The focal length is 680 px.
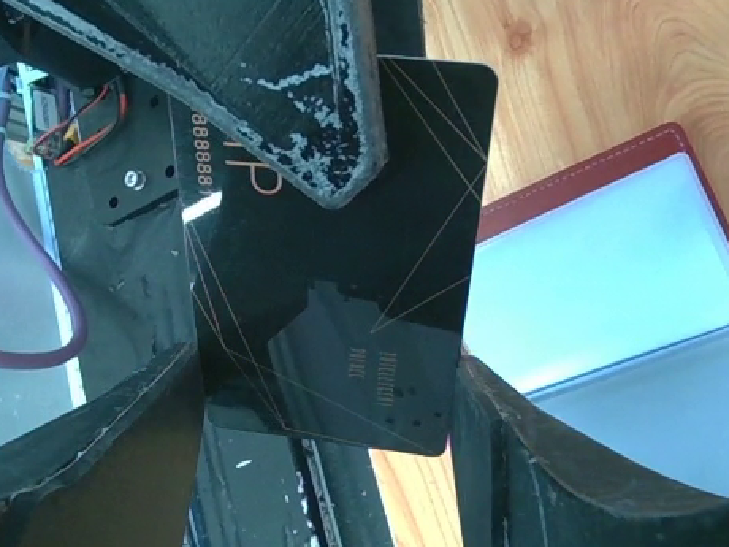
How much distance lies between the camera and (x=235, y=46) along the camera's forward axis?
3.68 inches

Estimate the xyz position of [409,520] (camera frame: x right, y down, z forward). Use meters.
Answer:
(0.019, 0.101, 0.277)

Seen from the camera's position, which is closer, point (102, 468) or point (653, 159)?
point (102, 468)

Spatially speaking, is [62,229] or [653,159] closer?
[653,159]

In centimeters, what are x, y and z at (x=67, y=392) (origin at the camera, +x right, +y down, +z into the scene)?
(-16.3, 6.5, 36.7)

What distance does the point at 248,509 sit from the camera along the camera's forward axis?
1.022ft

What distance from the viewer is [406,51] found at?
0.13 metres

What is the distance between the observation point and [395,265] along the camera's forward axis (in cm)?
12.1

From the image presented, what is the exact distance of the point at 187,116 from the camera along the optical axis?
0.376ft

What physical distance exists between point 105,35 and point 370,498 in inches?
9.41

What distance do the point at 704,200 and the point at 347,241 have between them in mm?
158

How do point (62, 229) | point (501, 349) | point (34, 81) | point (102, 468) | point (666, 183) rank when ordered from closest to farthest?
point (102, 468), point (666, 183), point (501, 349), point (62, 229), point (34, 81)

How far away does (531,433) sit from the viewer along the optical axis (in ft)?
0.31

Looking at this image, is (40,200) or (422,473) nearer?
(422,473)

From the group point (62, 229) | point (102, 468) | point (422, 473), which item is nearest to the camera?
point (102, 468)

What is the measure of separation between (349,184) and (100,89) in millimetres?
305

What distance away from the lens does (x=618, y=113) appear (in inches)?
10.11

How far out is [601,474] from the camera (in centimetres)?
8.0

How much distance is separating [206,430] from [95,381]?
0.08 metres

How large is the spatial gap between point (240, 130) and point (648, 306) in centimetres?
18.2

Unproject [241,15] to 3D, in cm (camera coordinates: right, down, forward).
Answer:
(-1.6, -3.4, 9.1)

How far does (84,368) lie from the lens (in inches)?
14.22

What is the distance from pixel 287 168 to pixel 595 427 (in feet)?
0.59
